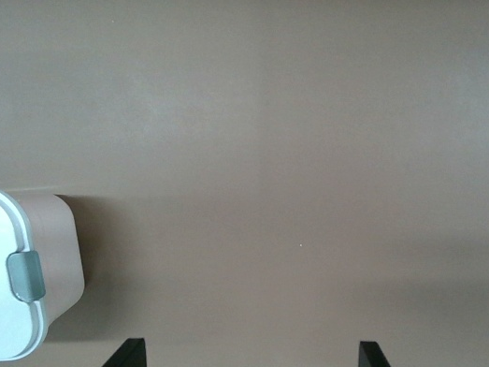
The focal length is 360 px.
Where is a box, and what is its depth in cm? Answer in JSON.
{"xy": [17, 284], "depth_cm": 45.4}
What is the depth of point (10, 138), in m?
0.59
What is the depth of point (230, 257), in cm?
59.5
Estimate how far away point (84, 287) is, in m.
0.62
